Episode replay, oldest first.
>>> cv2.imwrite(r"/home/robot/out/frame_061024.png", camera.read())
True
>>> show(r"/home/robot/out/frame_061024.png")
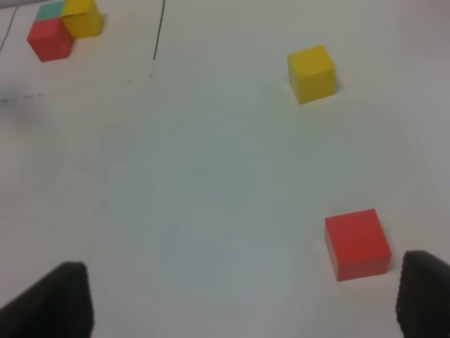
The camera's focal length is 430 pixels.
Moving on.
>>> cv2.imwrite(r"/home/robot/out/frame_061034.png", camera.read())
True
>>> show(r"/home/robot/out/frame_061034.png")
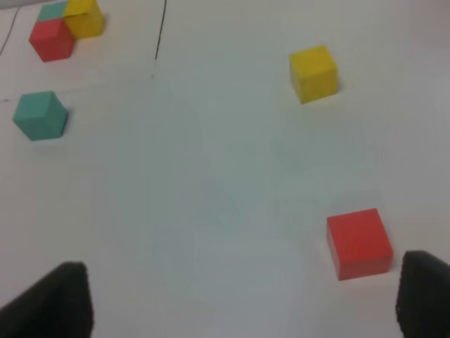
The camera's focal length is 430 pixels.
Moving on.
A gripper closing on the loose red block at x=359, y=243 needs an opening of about 4.1 centimeters.
